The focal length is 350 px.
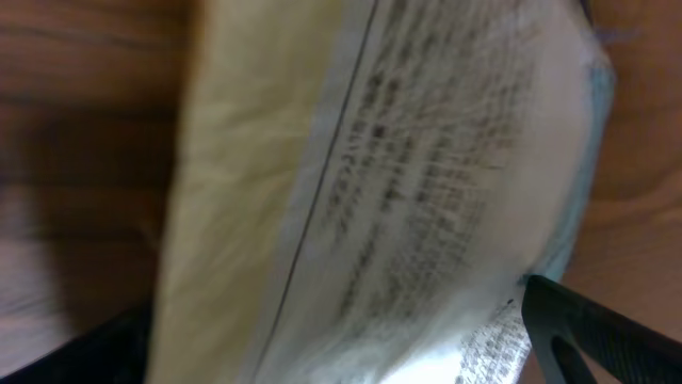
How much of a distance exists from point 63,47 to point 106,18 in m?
0.012

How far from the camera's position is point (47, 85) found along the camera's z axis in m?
0.083

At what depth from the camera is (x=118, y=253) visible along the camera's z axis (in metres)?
0.094

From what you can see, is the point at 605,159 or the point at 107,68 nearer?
the point at 107,68

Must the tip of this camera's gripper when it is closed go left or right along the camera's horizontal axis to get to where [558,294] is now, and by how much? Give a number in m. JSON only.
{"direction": "right", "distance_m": 0.053}

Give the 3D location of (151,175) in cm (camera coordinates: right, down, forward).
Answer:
(-5.1, -0.4, 9.4)

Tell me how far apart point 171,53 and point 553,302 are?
4.53 inches

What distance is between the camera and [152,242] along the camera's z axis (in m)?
0.097

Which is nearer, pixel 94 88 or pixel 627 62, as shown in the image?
pixel 94 88

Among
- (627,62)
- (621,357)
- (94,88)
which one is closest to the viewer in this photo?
(621,357)

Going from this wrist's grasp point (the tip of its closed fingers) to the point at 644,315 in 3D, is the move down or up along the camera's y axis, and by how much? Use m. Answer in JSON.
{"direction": "down", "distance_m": 0.033}

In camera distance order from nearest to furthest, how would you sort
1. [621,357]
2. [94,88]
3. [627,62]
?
[621,357]
[94,88]
[627,62]

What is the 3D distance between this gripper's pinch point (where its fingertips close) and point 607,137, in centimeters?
14.6

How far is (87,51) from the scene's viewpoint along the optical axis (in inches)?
3.31

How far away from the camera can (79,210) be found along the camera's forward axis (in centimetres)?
8.9

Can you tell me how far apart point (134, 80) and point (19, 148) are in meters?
0.031

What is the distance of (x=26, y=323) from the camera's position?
3.53 inches

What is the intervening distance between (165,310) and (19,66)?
2.66 inches

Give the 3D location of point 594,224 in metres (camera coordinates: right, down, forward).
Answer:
(0.119, 0.016, 0.159)

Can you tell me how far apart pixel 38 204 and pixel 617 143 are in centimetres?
21.5

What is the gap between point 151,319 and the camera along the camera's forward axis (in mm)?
86

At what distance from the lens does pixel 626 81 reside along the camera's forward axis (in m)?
0.150

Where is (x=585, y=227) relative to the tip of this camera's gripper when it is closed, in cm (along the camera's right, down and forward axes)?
(11.4, -1.8, 6.3)

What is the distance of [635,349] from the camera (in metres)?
0.061

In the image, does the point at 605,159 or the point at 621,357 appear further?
the point at 605,159

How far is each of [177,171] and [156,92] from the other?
2.1 cm

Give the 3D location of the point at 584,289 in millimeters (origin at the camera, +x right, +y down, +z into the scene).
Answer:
(119, 48, 165)
